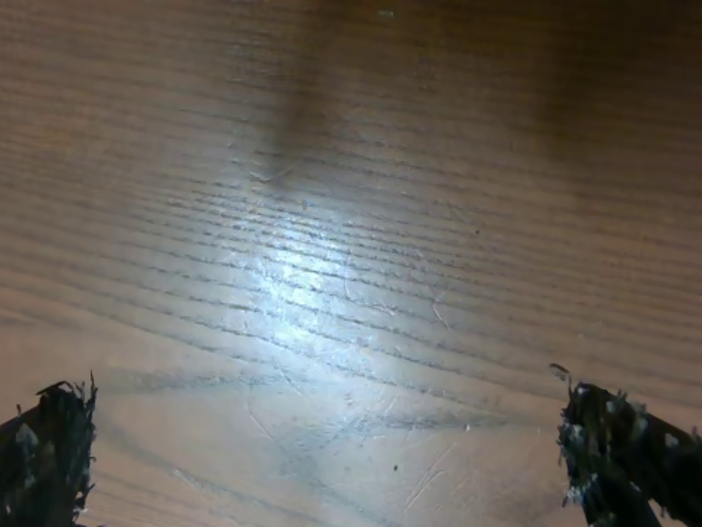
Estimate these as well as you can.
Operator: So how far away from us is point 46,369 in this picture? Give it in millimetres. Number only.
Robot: 193
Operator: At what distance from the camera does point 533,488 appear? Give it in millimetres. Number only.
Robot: 194
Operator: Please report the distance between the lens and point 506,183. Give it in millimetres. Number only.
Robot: 150
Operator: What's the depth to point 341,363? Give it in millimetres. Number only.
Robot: 179
